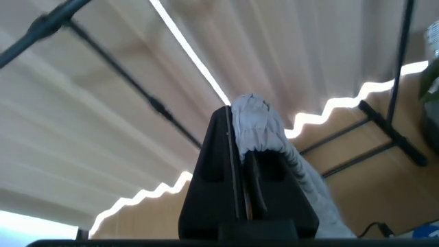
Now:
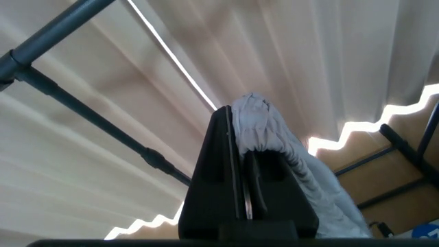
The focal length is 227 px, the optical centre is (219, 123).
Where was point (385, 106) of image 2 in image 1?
[363, 84]
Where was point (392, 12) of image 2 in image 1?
out of view
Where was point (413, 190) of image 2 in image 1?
[382, 154]
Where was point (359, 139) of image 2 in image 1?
[340, 114]
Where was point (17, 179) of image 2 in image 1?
[39, 140]
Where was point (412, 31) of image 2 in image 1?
[377, 11]
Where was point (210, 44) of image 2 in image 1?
[204, 19]
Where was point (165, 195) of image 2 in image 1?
[166, 164]
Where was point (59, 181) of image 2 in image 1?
[74, 144]
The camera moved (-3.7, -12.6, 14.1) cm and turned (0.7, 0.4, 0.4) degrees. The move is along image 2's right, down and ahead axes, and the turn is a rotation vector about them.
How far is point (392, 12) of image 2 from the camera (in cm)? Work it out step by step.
In image 1: out of view, so can't triangulate
Depth by eye ~ 71.8 cm
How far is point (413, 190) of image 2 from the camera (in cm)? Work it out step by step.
In image 1: (382, 154)
Lens distortion: small
Without the rotation = (382, 154) rotated by (-0.7, -0.4, -0.4) degrees = (380, 156)
Parallax in y = 156 - 190 = -34 px
Pixels from centre = 156 - 123 = 33 px
Depth = (focal length * move down - pixels from centre * move ahead) / parallax = (227 * (-12.6) - 33 * 14.1) / (-34) = (-2860.2 - 465.3) / (-34) = -3325.5 / (-34) = 97.8 cm
